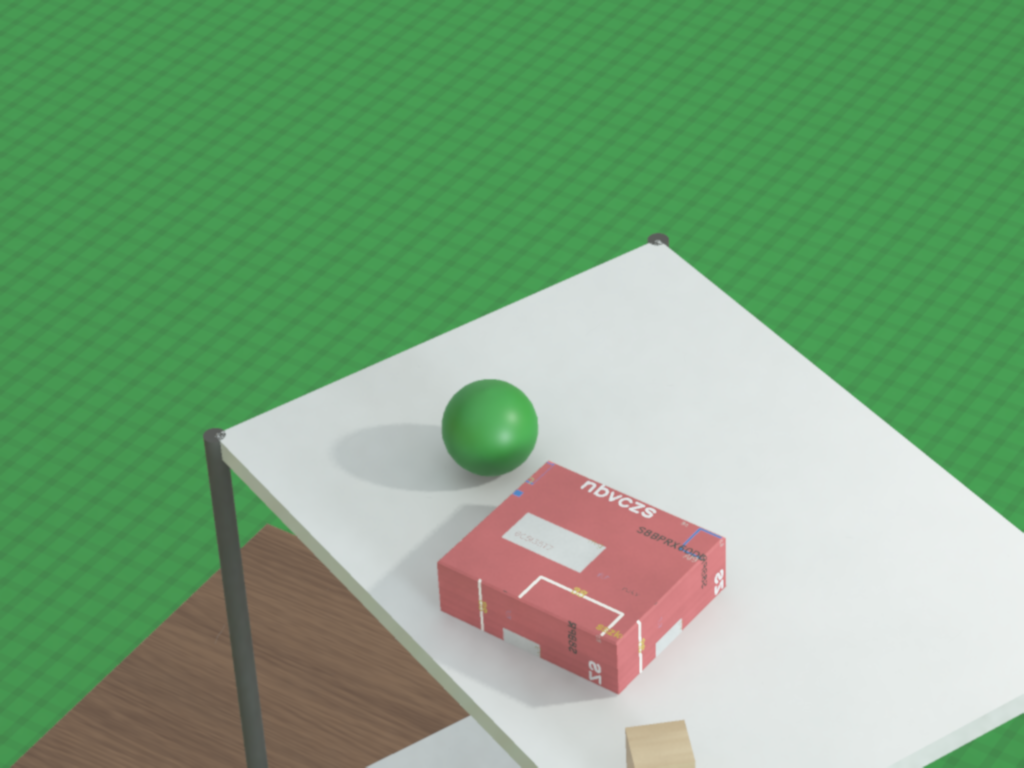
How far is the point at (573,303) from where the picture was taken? 1.48 m
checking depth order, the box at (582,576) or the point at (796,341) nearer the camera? the box at (582,576)
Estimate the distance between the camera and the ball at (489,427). 1.36 m
